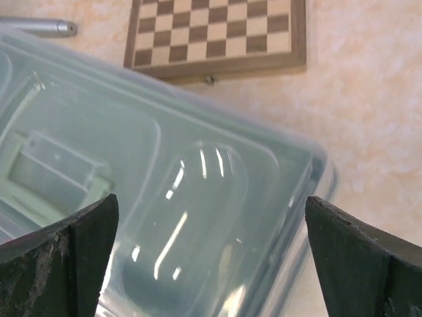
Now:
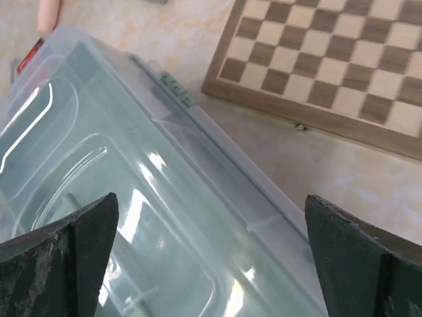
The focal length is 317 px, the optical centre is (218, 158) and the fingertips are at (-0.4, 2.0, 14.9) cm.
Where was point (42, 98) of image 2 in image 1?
out of view
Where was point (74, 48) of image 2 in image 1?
[2, 36]
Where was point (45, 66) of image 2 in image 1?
out of view
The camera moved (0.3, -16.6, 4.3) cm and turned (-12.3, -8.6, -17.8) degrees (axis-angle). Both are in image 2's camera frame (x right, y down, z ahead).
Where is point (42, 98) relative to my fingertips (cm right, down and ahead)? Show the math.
Same point in image 1: out of view, so can't triangulate
Estimated depth ≈ 28.1 cm
Right of the camera ≈ -15.8 cm
Down from the camera ≈ -5.3 cm
From the fingertips = (right, down, depth) - fingertips = (-15.8, -5.3, 28.1) - (-0.4, 2.0, 14.9) = (-15.4, -7.3, 13.2) cm
If I closed now, would that point be between the fingertips? no
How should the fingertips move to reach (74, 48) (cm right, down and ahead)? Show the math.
Same point in image 1: (2, 36)
Lens distortion: small
Without the rotation = (2, 36) rotated by (12.3, 8.6, 17.8) degrees = (101, -95)
Shift in y = -95 - 48 = -143 px
Pixels from centre = -95 - 158 = -253 px
Depth = (focal length · move down - pixels from centre · move ahead) / shift = (317 · (-16.6) - (-253) · 4.3) / (-143) = (-5262.2 - (-1087.9)) / (-143) = -4174.3 / (-143) = 29.2 cm
Right of the camera ≈ -13.5 cm
Down from the camera ≈ -10.2 cm
From the fingertips = (right, down, depth) - fingertips = (-13.5, -10.2, 29.2) - (-0.4, 2.0, 14.9) = (-13.1, -12.2, 14.3) cm
If I closed now, would that point be between the fingertips? no
